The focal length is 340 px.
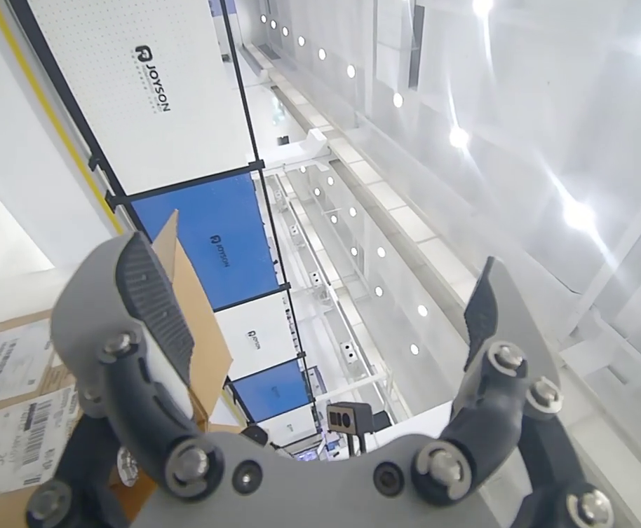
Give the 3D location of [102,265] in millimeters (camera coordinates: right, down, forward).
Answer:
(-55, 0, 82)

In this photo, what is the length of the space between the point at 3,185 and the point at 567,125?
17.450 feet

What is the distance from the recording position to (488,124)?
16.232 ft

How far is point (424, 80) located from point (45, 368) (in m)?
6.670

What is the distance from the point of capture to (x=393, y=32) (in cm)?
572.5

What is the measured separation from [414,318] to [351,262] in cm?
209.0

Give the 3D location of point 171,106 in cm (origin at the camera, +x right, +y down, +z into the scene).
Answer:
(-99.6, -105.6, 213.2)

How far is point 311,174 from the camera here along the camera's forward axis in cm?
896.7

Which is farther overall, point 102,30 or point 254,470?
point 102,30

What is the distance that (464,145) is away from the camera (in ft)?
17.899

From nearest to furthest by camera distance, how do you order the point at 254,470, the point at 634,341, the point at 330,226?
the point at 254,470 → the point at 634,341 → the point at 330,226

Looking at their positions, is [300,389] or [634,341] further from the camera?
[300,389]

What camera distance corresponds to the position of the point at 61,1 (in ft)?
5.204

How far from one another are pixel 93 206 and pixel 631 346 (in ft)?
18.341

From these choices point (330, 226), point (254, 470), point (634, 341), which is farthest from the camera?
point (330, 226)

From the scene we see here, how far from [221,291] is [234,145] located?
5.172 ft

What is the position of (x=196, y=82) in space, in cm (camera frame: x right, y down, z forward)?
(-81.1, -119.2, 208.4)

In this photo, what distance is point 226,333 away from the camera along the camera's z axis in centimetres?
391.8

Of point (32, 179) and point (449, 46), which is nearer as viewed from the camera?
point (32, 179)

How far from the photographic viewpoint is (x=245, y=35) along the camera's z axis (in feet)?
29.505

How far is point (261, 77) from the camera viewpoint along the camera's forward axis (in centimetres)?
883.4

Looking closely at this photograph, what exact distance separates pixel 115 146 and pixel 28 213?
899mm

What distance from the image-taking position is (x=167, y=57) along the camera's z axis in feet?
6.348
